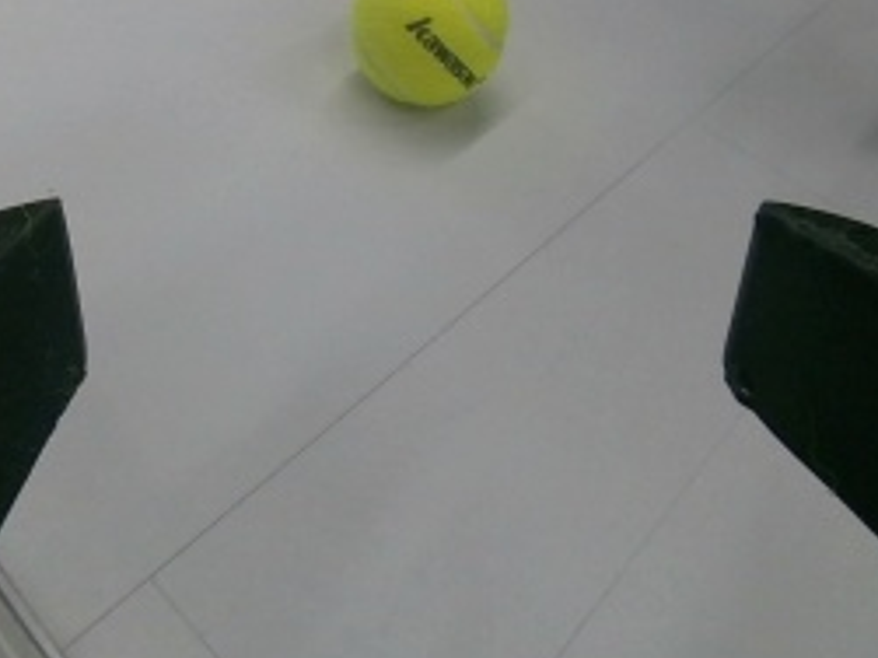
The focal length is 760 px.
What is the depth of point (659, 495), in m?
0.235
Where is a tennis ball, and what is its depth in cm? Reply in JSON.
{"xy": [432, 15], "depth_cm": 29.3}
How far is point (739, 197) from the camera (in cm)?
32.6
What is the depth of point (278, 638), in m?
0.198
